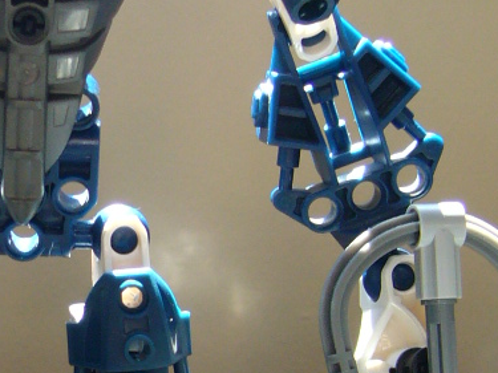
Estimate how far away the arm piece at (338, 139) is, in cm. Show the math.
Endpoints: (338, 12), (339, 243)
Actual size ≈ 3.9 cm
Size in the image = √((339 - 338)² + (243 - 12)²) = 231 px
Focal length ≈ 1720 px
Distance = focal length × actual size / size in the image = 1720 × 3.9 / 231 = 29.0 cm
